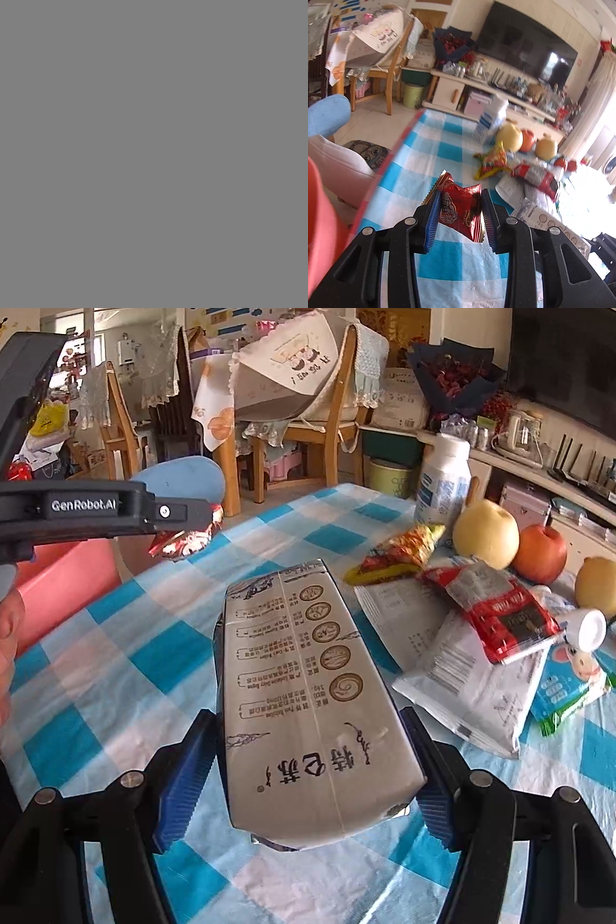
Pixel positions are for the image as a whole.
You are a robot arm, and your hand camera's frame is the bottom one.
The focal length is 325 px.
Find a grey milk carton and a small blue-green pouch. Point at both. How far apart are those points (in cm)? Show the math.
Grey milk carton: at (312, 699), depth ≈ 10.0 cm
Small blue-green pouch: at (572, 683), depth ≈ 18.9 cm
Gap in the image plane ≈ 20.7 cm
Depth gap = 18.9 - 10.0 = 8.9 cm
Distance = sqrt(gap in the image plane^2 + depth gap^2) = sqrt(20.7^2 + 8.9^2) = 22.5 cm
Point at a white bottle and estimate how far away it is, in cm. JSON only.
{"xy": [442, 479], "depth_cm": 31.3}
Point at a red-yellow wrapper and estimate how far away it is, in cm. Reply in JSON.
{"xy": [397, 551], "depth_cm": 27.2}
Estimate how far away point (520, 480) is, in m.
1.055
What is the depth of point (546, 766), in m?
0.166
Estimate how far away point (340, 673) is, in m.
0.105
